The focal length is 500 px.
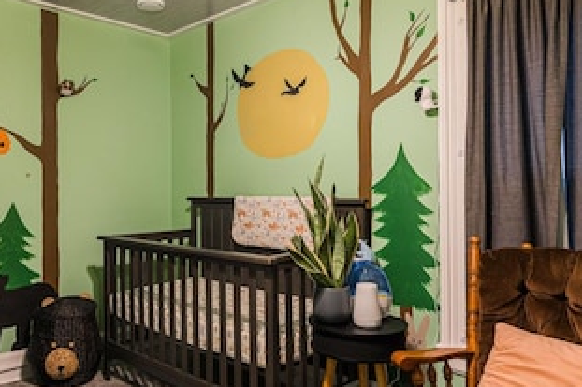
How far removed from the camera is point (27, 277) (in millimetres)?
2977

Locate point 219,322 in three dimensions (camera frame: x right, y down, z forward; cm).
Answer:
(-35, 62, 236)

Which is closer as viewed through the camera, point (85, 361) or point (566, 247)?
point (566, 247)

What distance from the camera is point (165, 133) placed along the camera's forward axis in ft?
12.7

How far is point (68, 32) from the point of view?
10.5 ft

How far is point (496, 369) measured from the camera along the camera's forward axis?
1.89 meters

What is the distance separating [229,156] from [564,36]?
2.02m

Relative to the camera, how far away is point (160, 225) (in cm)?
384

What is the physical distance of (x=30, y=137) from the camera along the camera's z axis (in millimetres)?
3017

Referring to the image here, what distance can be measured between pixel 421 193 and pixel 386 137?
1.16ft

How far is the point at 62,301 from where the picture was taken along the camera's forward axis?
9.49 feet

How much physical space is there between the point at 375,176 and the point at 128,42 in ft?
6.89

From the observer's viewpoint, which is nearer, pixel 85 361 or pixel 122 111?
pixel 85 361

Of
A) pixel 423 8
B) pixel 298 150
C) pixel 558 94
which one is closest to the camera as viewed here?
pixel 558 94

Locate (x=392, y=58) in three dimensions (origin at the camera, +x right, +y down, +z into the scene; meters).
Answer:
(0.49, -0.70, 2.74)

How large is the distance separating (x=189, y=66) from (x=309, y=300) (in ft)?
6.61

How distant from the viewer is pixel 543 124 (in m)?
2.22

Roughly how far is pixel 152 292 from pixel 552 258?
1.86 m

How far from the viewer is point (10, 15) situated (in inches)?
115

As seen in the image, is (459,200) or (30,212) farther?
(30,212)

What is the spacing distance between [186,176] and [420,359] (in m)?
2.40

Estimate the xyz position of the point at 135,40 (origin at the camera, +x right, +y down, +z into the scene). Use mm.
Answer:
(-1189, -1159, 3640)

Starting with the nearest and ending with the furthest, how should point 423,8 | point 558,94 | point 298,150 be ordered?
point 558,94, point 423,8, point 298,150
